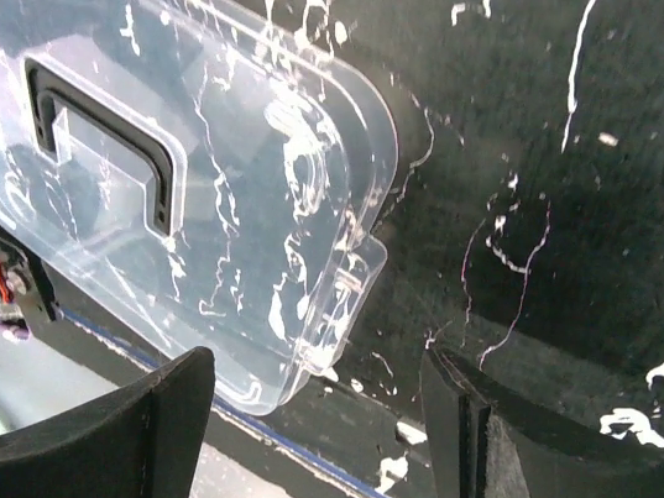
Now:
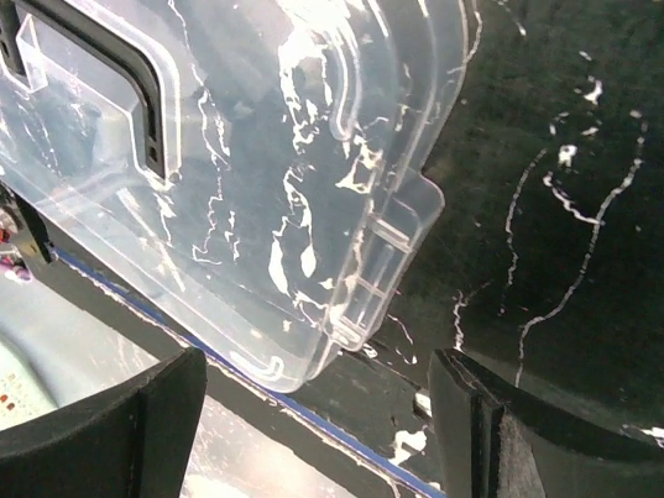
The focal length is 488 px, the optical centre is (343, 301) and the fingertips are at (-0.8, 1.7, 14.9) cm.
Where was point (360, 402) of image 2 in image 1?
[348, 435]
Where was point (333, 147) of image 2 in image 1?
[326, 218]
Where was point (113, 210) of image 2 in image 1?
[123, 268]
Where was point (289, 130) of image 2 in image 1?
[291, 205]
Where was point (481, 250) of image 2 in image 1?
[444, 295]
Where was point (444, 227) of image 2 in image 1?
[414, 279]
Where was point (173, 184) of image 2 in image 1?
[177, 242]
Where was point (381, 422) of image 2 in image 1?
[367, 452]
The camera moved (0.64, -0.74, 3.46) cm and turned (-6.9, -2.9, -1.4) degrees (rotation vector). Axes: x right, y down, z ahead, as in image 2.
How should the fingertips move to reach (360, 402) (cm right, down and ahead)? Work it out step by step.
Same point in image 1: (348, 435)
Lens distortion: small
With the camera's turn undone = (348, 435) rotated by (6.9, 2.9, 1.4) degrees = (370, 374)
Shift in y = 374 - 402 = -28 px
Pixels from centre = 374 - 301 = 73 px
Depth = (focal length * move down - pixels from centre * move ahead) / shift = (488 * (-0.74) - 73 * 3.46) / (-28) = (-361.12 - 252.58) / (-28) = -613.7 / (-28) = 21.9 cm
Right of the camera = (x - centre x) * depth / focal length = (360 - 343) * 21.9 / 488 = 0.8 cm
Down from the camera = (y - centre y) * depth / focal length = (402 - 301) * 21.9 / 488 = 4.5 cm
Offset = (right, down, depth) - fingertips = (0.8, 4.5, 21.9) - (-0.8, 1.7, 14.9) = (1.6, 2.8, 7.0) cm
Would closing now pinch that exact spot? no
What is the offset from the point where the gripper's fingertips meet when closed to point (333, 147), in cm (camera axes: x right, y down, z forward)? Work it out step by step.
Same point in image 1: (326, 218)
Lens distortion: small
With the camera's turn undone = (326, 218) rotated by (6.9, 2.9, 1.4) degrees = (353, 156)
Shift in x = 353 - 333 = 20 px
Pixels from centre = 353 - 343 = 10 px
Depth = (focal length * move right - pixels from centre * move ahead) / shift = (488 * 0.64 - 10 * 3.46) / 20 = (312.32 - 34.6) / 20 = 277.72 / 20 = 13.9 cm
Right of the camera = (x - centre x) * depth / focal length = (333 - 343) * 13.9 / 488 = -0.3 cm
Down from the camera = (y - centre y) * depth / focal length = (147 - 301) * 13.9 / 488 = -4.4 cm
Offset = (right, down, depth) - fingertips = (-0.3, -4.4, 13.9) - (-0.8, 1.7, 14.9) = (0.5, -6.1, -1.0) cm
Would closing now pinch that exact spot? no
